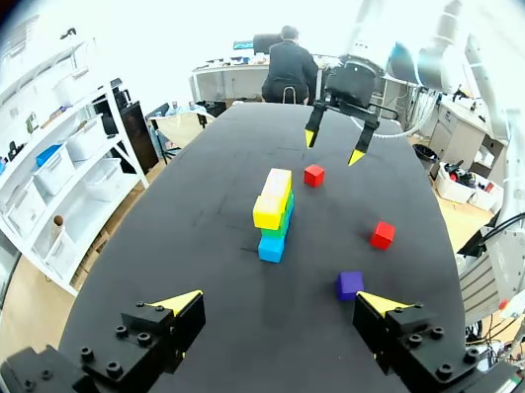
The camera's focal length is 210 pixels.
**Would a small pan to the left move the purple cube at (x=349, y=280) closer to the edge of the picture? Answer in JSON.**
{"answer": "yes"}

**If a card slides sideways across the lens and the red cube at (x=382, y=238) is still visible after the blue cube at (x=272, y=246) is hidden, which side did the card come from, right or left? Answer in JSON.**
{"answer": "left"}

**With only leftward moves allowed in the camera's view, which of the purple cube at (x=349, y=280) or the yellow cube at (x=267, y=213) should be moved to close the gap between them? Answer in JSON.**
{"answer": "the purple cube"}

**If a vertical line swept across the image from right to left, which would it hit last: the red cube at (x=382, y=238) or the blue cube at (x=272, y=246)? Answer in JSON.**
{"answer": "the blue cube"}

